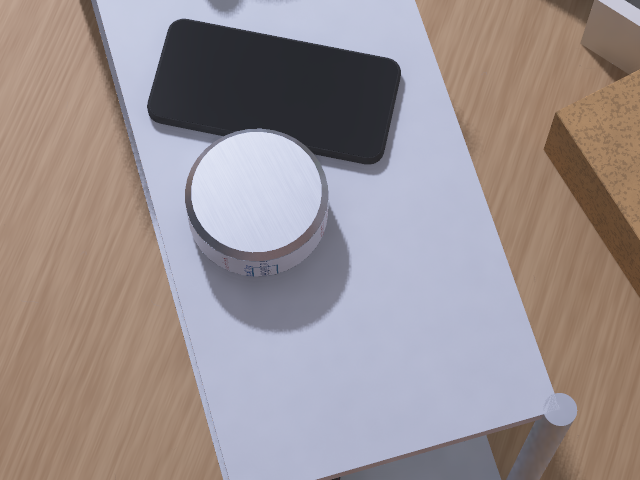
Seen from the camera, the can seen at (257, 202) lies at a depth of 0.97 meters.
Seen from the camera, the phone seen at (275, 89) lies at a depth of 1.03 meters.
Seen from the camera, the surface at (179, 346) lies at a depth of 1.26 meters.
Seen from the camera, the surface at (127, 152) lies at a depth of 1.32 meters.
